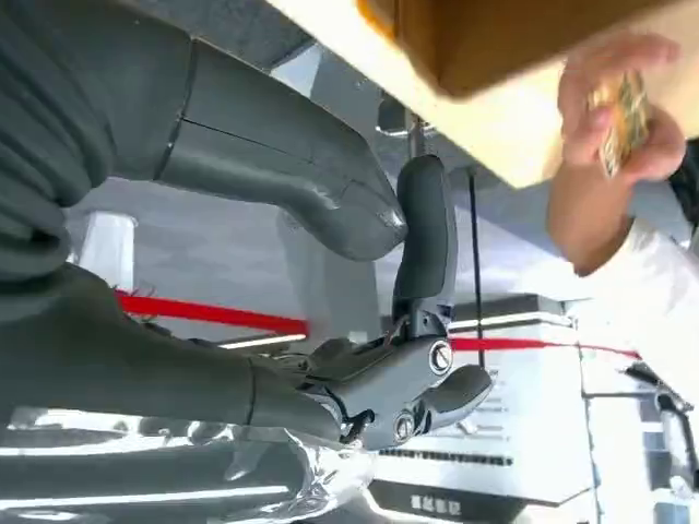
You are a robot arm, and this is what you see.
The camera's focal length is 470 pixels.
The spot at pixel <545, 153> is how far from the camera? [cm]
About 49.4 cm.
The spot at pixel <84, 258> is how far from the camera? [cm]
About 264.3 cm.
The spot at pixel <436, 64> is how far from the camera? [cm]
About 18.3 cm.
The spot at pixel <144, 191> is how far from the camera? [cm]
About 246.3 cm.
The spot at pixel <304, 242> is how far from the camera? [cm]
About 129.6 cm.
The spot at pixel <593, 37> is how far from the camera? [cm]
About 13.2 cm.
